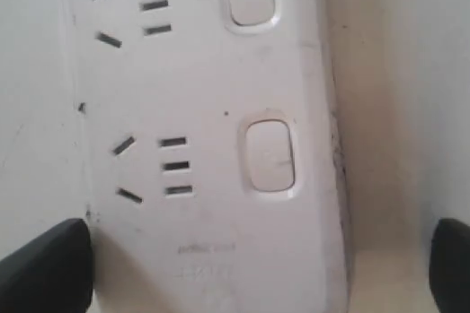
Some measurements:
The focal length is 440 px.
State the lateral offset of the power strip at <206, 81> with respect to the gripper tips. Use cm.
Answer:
1.4 to the left
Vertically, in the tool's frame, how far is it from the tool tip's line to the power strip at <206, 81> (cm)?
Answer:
4.6 up
